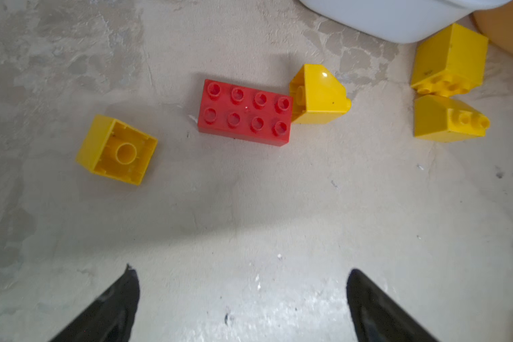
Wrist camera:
Sweeping your gaze from the left side of the picture, which of the red lego at x=240, y=112 or the square yellow brick at x=451, y=55 would you notice earlier? Format: JSON
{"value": "the red lego"}
Is a small rightward camera yaw a good way to centre the square yellow brick at x=451, y=55? Format: JSON
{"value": "yes"}
If objects were handed over in order from the top of the image to the bottom, which of the red lego at x=240, y=112 or the square yellow brick at x=451, y=55 would be handed over last? Format: JSON
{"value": "the red lego"}
Using the usual image convention with the origin at the top-left corner, which has a greater row index: the red lego at x=240, y=112 or the square yellow brick at x=451, y=55? Format: JSON
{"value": "the red lego"}
